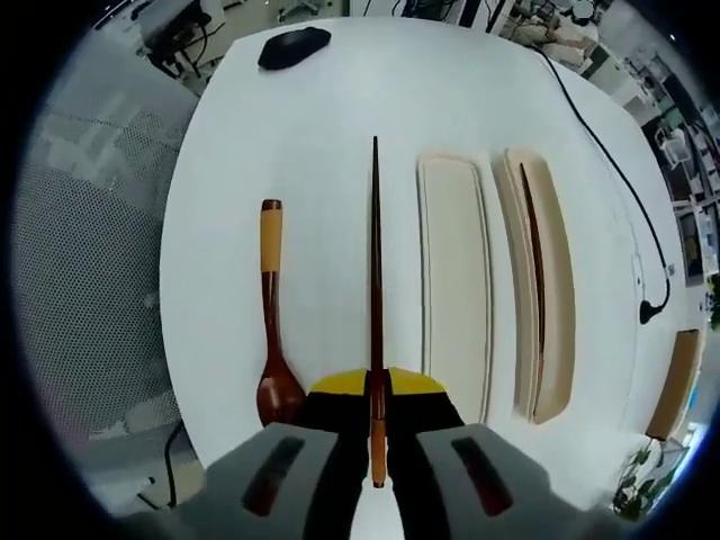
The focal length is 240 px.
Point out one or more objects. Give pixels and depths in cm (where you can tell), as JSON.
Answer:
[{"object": "open cutlery case", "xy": [538, 281], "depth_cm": 16.6}, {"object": "chopstick", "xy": [375, 281]}]

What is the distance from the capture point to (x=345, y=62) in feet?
0.674

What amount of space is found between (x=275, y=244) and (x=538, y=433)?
306 mm

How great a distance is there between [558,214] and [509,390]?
171 millimetres

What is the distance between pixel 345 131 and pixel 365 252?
11.3cm

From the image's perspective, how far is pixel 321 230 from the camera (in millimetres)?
169

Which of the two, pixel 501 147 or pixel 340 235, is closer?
pixel 340 235

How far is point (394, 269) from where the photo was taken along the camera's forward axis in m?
0.167

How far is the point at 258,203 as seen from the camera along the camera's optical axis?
0.560ft

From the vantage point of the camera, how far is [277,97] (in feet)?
0.628

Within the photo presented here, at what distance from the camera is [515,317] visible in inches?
6.49

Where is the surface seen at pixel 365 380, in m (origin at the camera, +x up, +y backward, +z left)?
(-0.050, -0.094, 0.002)

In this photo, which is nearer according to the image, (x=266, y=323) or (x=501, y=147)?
(x=266, y=323)

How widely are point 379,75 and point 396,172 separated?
0.139m

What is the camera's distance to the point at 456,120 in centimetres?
19.5

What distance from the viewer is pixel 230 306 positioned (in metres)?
0.157

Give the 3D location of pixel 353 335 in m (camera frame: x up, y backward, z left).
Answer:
(-0.049, -0.158, 0.011)
